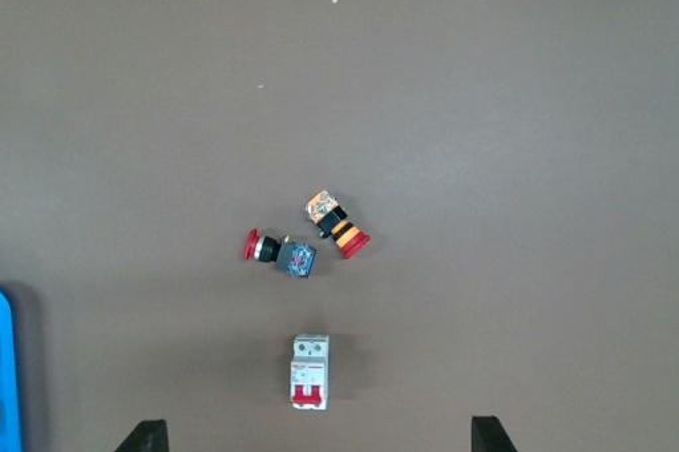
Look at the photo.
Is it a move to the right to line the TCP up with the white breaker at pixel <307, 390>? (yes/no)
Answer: No.
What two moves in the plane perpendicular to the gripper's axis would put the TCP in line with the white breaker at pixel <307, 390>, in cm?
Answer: left by 3.4, down by 14.1
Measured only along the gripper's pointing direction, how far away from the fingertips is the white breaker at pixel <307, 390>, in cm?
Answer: 36.4
